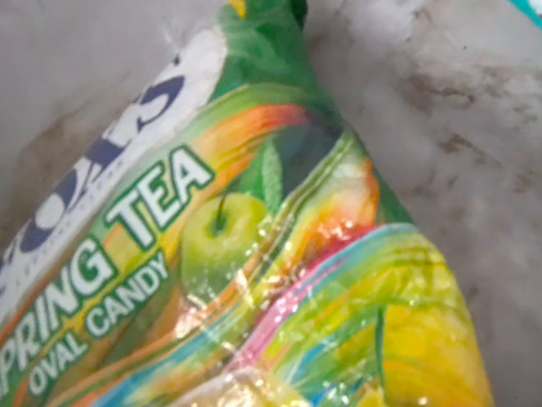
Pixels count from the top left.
Query: nearer the camera? pixel (505, 184) or pixel (76, 122)
Result: Pixel (505, 184) is nearer.
Query: nearer the camera? pixel (95, 306) or pixel (28, 154)
Result: Pixel (95, 306) is nearer.
Query: nearer the camera? pixel (95, 346) or pixel (247, 347)
Result: Pixel (247, 347) is nearer.
Query: Range to pixel (411, 126)?
Result: Depth: 13.1 cm.
Query: Distance of pixel (28, 154) relative to pixel (76, 122)?
Result: They're about 2.4 cm apart.
Query: I need the actual distance from pixel (505, 184) to pixel (95, 306), not the on-screen one.
Result: Somewhere around 8.9 cm.
